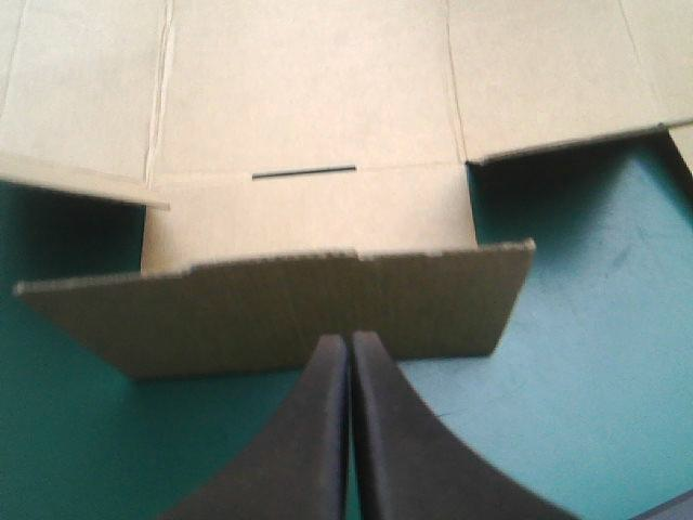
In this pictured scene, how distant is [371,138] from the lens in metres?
0.301

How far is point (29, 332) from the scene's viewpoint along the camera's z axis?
0.904 ft

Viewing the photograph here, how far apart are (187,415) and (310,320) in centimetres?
8.7

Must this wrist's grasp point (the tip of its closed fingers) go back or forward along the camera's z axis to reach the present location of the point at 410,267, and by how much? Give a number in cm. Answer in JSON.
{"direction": "forward", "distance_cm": 6.7}

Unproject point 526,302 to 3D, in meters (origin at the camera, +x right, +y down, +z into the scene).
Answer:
(0.090, 0.034, 0.262)

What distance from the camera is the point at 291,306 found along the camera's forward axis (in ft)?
0.685

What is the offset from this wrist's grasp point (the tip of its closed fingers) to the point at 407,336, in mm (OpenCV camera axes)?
(27, 14, 116)

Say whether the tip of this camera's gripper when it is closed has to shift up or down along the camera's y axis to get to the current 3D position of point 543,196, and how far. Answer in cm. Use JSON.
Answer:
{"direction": "up", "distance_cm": 5.1}

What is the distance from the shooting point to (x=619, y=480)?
0.233 meters

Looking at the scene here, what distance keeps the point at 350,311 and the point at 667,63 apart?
0.227 metres

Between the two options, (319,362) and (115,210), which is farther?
(115,210)

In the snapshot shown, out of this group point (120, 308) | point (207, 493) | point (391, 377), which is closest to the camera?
point (207, 493)

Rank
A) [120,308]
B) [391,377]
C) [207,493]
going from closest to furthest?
1. [207,493]
2. [391,377]
3. [120,308]

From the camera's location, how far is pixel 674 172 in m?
0.280

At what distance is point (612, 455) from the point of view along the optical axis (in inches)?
9.30

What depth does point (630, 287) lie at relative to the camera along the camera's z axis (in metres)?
0.261

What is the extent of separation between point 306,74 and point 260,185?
7.7cm

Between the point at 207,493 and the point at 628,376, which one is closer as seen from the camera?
the point at 207,493

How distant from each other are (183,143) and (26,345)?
133mm

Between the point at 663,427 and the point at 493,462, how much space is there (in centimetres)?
7.6

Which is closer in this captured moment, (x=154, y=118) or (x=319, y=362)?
(x=319, y=362)

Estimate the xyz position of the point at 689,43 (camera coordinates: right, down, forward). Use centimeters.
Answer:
(19.2, -10.5, 29.9)

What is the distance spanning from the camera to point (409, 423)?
0.263ft

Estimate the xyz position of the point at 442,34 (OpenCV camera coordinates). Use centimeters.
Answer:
(6.0, -11.9, 32.1)

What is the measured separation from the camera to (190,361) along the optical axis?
0.818 feet

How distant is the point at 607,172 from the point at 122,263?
0.851ft

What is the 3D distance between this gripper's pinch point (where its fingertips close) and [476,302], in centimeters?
10.5
